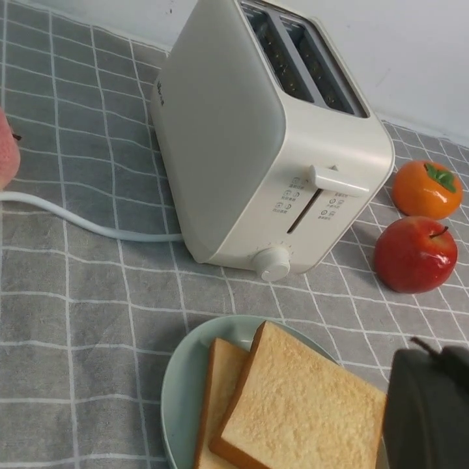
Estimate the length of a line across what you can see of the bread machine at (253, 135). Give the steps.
Actual size ≈ 18.5 cm
Edges: (162, 159), (369, 105)
Size in pixels = √((369 − 162)² + (159 − 105)²) = 214 px
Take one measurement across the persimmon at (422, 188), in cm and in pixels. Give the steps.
Actual size ≈ 8.2 cm
Edges: (393, 184), (462, 194)
Size in pixels = √((462 − 393)² + (194 − 184)²) = 70 px
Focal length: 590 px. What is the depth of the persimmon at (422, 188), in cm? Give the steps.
Distance = focal length × actual size ÷ size in pixels = 590 × 8.2 ÷ 70 = 69.1 cm
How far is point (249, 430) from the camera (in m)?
0.37
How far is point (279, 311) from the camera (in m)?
0.54
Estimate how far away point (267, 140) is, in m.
0.41
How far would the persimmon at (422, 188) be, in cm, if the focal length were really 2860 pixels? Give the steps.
Distance = focal length × actual size ÷ size in pixels = 2860 × 8.2 ÷ 70 = 335.0 cm
